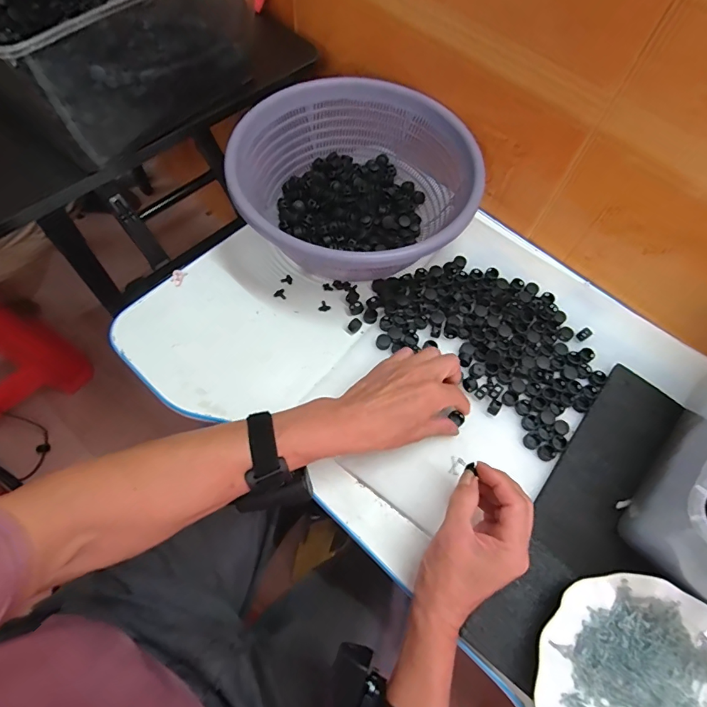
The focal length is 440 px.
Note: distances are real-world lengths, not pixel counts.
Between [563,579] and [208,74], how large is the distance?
2.208ft

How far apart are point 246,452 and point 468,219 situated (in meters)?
0.336

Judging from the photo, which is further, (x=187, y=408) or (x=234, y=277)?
(x=234, y=277)

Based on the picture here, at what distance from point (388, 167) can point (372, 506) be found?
457 millimetres

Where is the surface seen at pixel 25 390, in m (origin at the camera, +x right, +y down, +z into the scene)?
(-0.760, 0.085, 1.025)

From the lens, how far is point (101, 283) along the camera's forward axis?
65.2 centimetres

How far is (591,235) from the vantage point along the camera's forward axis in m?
0.547

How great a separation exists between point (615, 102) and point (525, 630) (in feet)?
1.656

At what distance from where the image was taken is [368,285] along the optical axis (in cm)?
56.1

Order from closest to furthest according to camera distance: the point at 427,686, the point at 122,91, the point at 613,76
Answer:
the point at 427,686 < the point at 613,76 < the point at 122,91

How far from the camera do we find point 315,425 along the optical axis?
15.19 inches

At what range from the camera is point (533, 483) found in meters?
0.456

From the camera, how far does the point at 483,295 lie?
0.548 meters

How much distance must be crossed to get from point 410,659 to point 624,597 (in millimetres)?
197

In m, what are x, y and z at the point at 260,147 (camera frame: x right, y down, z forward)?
(-0.119, -0.264, 0.567)

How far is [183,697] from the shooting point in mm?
418

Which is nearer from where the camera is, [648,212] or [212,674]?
[212,674]

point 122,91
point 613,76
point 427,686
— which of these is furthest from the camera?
point 122,91

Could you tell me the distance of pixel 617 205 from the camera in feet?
1.654

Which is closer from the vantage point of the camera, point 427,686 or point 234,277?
point 427,686

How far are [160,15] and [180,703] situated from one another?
0.740 metres

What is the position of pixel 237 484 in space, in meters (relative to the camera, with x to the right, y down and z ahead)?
(-0.096, 0.108, 0.364)

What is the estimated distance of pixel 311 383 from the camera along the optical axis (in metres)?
0.504
